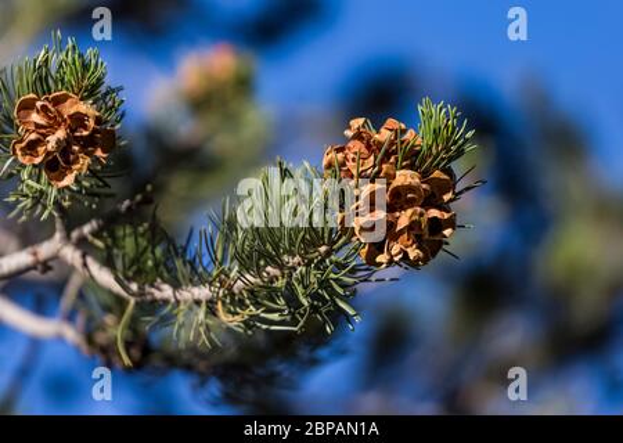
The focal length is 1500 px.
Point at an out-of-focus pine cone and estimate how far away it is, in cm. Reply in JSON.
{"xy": [60, 136], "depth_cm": 66.0}
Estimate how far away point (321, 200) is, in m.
0.63
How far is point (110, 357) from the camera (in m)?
0.83
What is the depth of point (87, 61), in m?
0.67
